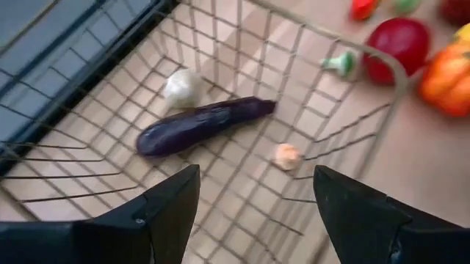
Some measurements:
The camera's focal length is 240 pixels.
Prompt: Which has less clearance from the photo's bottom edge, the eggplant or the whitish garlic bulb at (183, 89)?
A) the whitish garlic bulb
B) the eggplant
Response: B

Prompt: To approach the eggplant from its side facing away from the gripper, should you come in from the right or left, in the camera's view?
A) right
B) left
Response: B

